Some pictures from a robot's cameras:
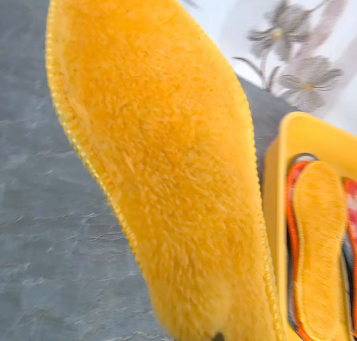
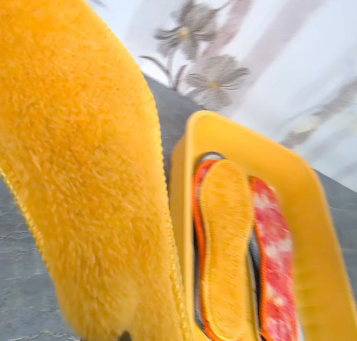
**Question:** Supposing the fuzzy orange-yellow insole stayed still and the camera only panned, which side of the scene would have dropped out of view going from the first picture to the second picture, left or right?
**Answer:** Left.

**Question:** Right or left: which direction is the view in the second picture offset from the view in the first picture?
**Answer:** Right.

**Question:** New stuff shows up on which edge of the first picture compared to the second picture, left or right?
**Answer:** Left.

